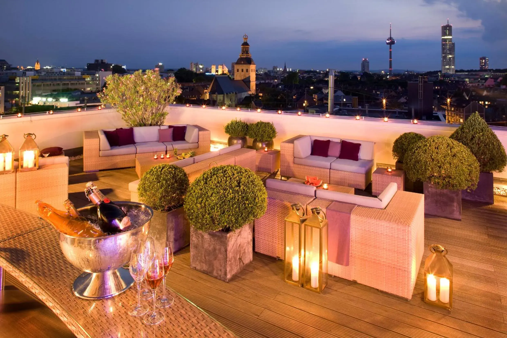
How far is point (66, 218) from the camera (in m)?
1.278
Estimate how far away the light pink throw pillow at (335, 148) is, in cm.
602.3
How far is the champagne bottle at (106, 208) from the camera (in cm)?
135.9
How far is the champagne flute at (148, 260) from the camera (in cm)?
131.5
